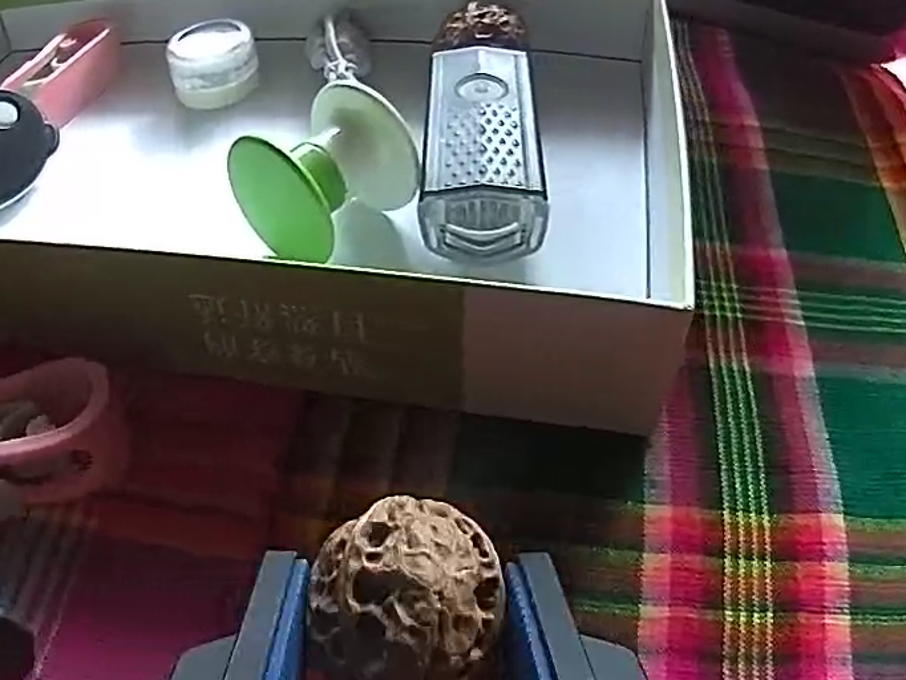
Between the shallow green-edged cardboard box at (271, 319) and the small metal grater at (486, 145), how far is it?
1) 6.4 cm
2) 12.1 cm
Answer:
1
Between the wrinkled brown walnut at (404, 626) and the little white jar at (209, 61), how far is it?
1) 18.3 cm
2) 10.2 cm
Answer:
1
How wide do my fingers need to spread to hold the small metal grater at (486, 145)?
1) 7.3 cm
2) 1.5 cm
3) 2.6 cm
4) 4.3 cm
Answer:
3
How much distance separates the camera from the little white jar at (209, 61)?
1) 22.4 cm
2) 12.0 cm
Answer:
1
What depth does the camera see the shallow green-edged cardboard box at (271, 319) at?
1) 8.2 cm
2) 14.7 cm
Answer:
2
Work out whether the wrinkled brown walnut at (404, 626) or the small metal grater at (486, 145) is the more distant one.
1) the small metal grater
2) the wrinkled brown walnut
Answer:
1
